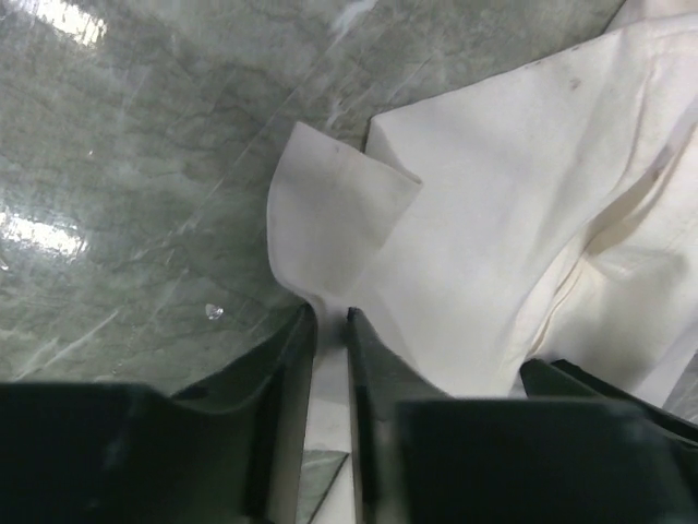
Which is more close to camera, the surface at (322, 425) or the surface at (96, 409)? Answer: the surface at (96, 409)
I want the depth gap: how far behind the surface at (370, 49) is the surface at (693, 185)? Answer: 2.5 centimeters
the depth at the surface at (652, 281)? Answer: 20.7 centimeters
How much more distant from the viewpoint is the surface at (581, 140) than the surface at (197, 102)? Answer: 3.8 centimeters
distance from the surface at (370, 49) to the surface at (652, 281)? Answer: 17.4 centimeters
Using depth, how far is the surface at (581, 140) from the surface at (96, 409)? Answer: 19.4 centimeters
